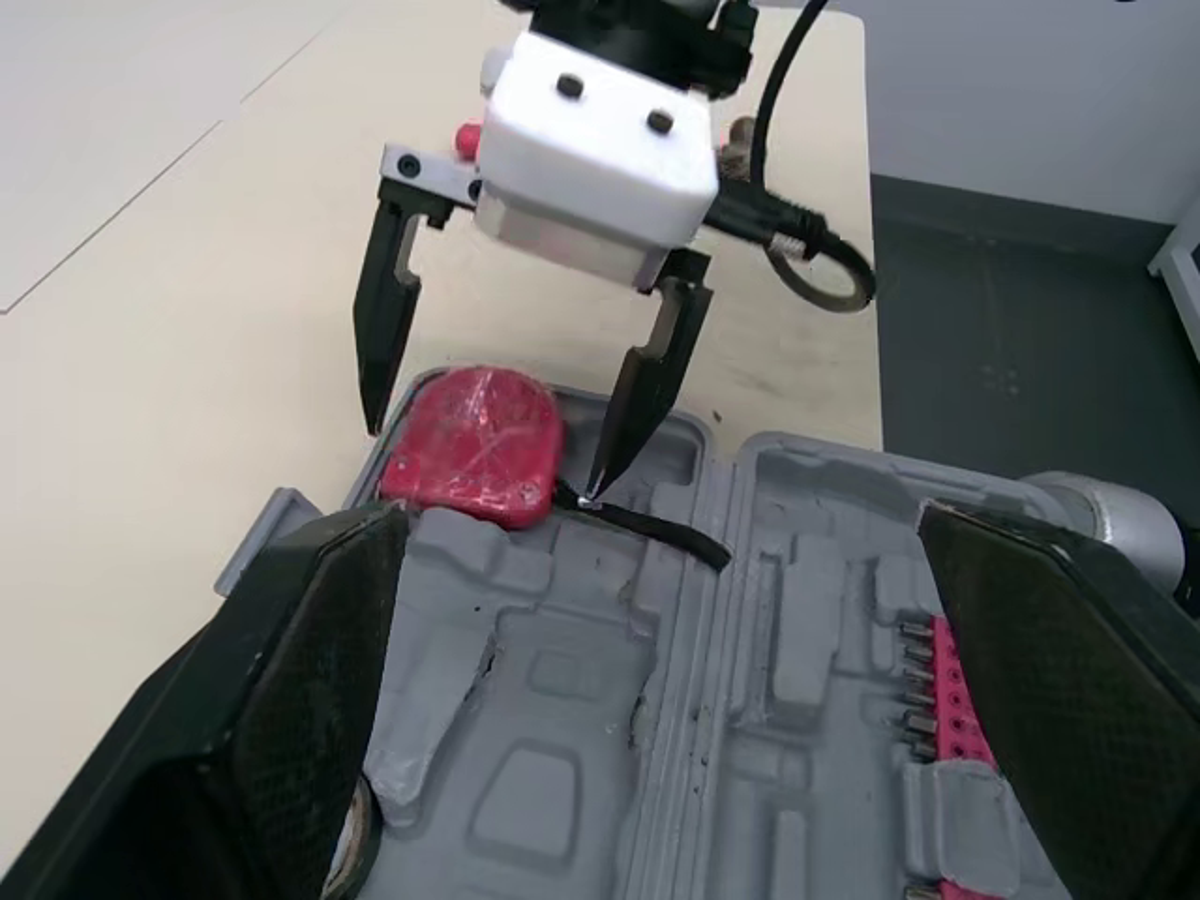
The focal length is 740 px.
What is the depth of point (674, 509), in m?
0.262
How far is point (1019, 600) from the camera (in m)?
0.079
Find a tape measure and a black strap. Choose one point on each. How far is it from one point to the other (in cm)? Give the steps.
Tape measure: pixel (467, 435), depth ≈ 26.6 cm
Black strap: pixel (655, 531), depth ≈ 25.0 cm
Offset across the image ≈ 7.4 cm
Depth offset = 26.6 - 25.0 = 1.6 cm
Straight-line distance = √(offset across the image² + depth offset²) = √(7.4² + 1.6²) = 7.6 cm
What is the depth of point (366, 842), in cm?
18.8
